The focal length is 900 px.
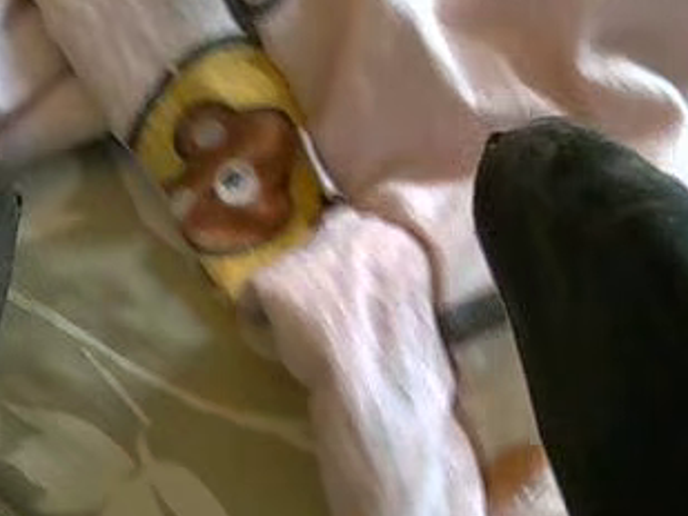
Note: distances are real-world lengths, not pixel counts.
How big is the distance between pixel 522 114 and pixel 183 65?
0.091 meters

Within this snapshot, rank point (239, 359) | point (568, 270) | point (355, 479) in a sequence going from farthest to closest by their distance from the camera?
point (239, 359) > point (355, 479) > point (568, 270)

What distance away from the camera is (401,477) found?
21.0cm

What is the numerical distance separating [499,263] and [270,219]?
15.7cm

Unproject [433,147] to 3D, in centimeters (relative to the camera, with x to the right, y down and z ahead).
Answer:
(2.3, -2.9, 23.9)

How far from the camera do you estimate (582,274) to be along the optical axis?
3.15 inches

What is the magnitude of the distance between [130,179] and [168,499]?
0.096m

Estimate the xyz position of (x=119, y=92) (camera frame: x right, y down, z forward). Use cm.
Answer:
(-6.3, -4.6, 24.4)

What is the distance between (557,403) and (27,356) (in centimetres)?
21.4

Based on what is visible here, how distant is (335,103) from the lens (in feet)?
0.793

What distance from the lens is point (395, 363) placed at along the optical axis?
0.213 metres

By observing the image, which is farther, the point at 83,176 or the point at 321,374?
the point at 83,176

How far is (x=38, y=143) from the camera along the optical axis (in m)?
0.252

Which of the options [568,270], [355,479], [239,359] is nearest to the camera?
[568,270]

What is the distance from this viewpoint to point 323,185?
0.817 ft

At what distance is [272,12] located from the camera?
242 mm

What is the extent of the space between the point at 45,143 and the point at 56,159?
13 millimetres

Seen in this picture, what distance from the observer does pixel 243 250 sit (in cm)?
25.1

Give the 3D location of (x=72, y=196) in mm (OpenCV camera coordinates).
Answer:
(-84, -19, 266)

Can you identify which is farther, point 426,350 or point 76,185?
point 76,185

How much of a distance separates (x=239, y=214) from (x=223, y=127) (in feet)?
0.081

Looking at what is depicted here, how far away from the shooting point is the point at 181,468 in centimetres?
25.2

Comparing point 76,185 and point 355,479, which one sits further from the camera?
point 76,185
